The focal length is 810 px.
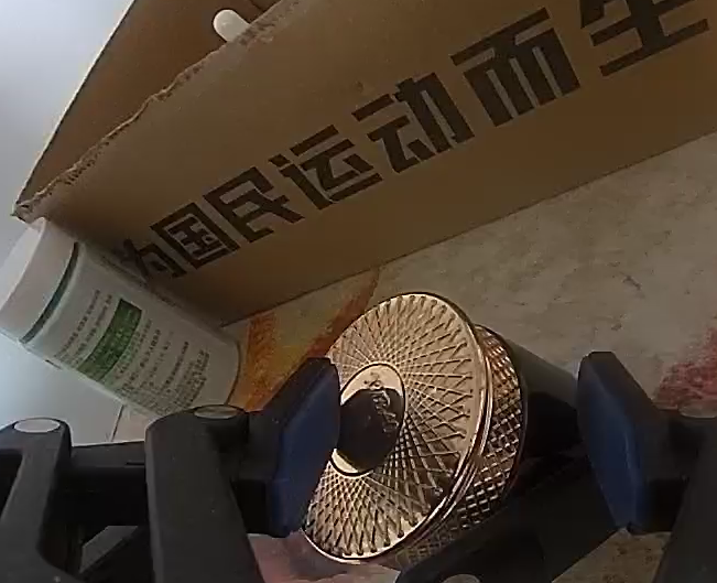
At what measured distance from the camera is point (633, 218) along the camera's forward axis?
230mm

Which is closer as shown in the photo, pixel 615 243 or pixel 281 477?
pixel 281 477

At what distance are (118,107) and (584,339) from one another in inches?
10.55

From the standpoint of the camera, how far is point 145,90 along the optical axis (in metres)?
0.404

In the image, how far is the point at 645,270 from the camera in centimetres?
21.7

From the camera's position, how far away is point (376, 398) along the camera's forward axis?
0.144m

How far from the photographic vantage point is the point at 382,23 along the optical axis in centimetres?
20.7

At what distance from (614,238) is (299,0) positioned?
4.42 inches

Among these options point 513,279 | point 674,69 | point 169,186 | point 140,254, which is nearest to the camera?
point 674,69

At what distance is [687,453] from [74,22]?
1079 millimetres

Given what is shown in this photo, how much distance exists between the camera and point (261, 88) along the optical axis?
237 mm

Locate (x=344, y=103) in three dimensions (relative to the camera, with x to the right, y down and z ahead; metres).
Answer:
(-0.005, -0.055, 0.237)

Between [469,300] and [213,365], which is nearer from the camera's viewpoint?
[469,300]

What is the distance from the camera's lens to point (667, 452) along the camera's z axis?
9.5 cm

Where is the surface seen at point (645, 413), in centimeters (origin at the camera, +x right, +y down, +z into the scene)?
(3.8, 1.7, 10.4)

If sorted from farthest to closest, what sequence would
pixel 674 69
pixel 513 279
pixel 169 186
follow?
1. pixel 169 186
2. pixel 513 279
3. pixel 674 69

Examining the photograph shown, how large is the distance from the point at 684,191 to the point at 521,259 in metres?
0.059

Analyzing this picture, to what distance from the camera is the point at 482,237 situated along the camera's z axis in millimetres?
278

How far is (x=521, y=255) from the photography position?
0.851 ft

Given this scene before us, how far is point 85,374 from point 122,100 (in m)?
0.145

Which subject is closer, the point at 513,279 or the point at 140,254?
the point at 513,279

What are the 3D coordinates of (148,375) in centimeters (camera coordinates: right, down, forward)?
(-8.6, 3.5, 32.9)

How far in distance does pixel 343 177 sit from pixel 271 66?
5.2cm
